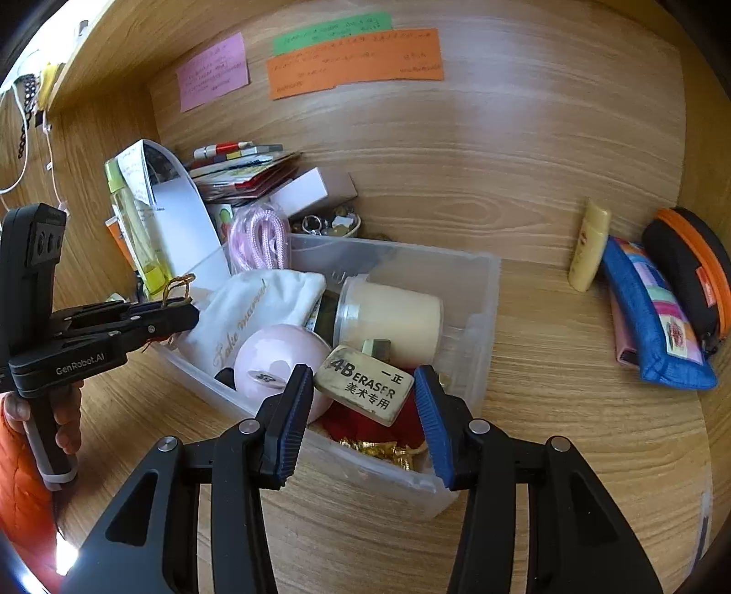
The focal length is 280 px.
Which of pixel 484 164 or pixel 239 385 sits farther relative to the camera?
pixel 484 164

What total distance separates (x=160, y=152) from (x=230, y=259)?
14.0 cm

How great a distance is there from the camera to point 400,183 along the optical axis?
0.303 metres

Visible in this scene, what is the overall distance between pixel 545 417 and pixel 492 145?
0.261 meters

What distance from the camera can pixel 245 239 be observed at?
0.804 feet

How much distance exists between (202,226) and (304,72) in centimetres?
21.7

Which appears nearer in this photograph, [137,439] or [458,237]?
[137,439]

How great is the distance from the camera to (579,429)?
0.143 metres

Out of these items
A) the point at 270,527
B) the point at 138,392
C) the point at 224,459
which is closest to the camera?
the point at 224,459

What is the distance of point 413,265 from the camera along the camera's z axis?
215 millimetres

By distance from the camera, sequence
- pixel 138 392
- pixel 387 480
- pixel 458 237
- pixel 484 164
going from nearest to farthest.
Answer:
pixel 387 480
pixel 138 392
pixel 484 164
pixel 458 237

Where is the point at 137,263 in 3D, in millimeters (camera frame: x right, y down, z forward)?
(-306, -55, 295)

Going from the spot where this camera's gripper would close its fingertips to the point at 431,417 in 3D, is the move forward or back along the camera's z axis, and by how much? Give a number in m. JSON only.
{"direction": "back", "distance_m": 0.040}

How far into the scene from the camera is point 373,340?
16.8 centimetres

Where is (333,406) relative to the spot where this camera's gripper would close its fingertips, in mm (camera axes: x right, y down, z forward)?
(-18, 26, 34)

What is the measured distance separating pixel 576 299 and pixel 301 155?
36.8cm

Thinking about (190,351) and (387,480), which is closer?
(387,480)

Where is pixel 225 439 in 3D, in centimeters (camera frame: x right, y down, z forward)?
(-3.8, 3.9, 6.7)

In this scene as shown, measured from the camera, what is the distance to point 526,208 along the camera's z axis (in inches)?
10.50

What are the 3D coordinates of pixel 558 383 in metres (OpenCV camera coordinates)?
(0.156, 0.063, 0.177)

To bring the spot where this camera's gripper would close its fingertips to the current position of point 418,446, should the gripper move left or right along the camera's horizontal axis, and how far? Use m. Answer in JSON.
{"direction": "right", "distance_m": 0.033}

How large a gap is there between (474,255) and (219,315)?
0.181 metres

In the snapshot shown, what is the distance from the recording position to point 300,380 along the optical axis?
10.2cm

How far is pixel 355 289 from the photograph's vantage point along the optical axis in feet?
0.593

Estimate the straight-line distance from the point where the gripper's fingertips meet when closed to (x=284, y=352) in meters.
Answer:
0.044

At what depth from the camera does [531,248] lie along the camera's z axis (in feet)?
0.957

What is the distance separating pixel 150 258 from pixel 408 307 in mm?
355
